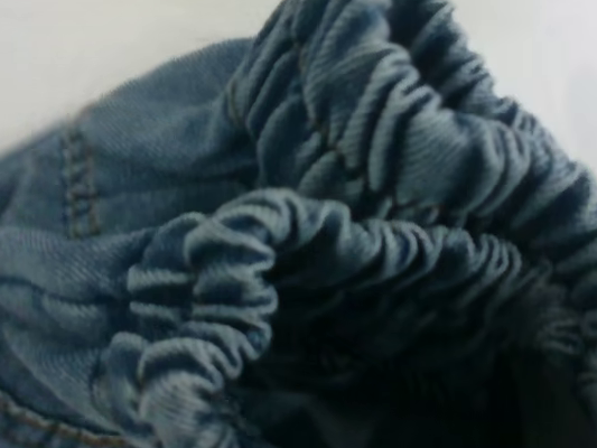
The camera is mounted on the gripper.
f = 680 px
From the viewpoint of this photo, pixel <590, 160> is 457 millimetres away.
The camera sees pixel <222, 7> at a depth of 367 millimetres.
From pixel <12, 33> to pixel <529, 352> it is 269 millimetres.
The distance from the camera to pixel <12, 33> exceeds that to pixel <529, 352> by 192 millimetres.
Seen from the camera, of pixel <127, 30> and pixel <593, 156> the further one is pixel <593, 156>.
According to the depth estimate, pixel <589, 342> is 104 millimetres from the camera.
